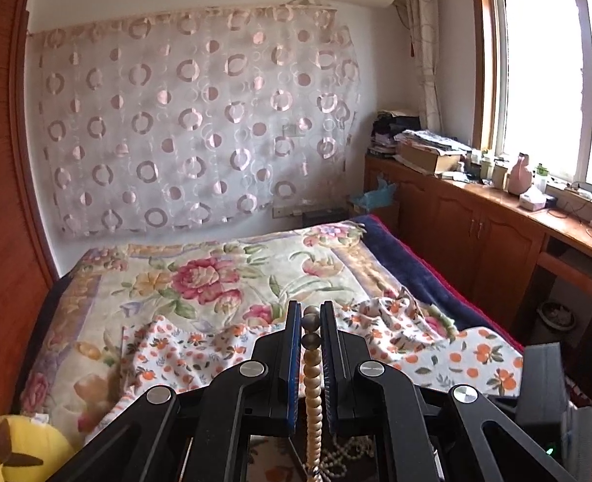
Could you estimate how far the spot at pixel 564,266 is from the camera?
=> approximately 2.9 feet
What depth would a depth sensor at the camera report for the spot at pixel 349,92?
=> approximately 6.5 feet
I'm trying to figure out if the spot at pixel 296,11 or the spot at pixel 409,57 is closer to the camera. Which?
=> the spot at pixel 296,11
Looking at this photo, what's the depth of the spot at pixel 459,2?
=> approximately 4.5 feet
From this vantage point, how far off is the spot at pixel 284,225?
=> approximately 7.5 feet
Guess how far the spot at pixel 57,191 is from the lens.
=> approximately 5.2 feet
